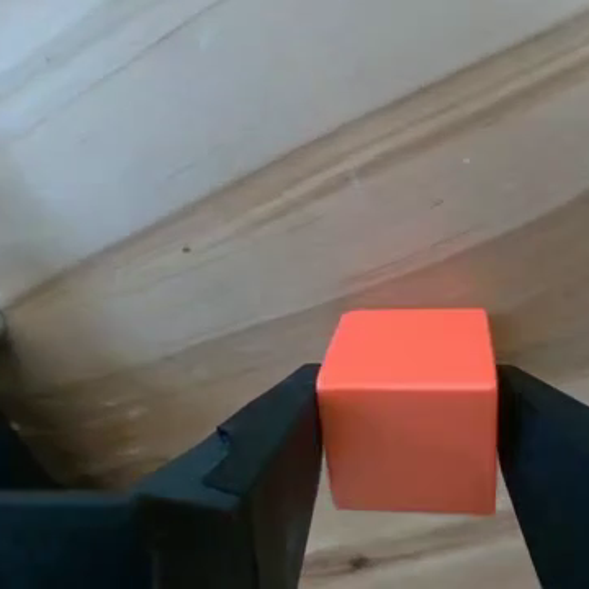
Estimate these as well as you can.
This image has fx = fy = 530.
How far to the left or right of where the gripper is pointing is the red cube?

Left: 0.3 cm.

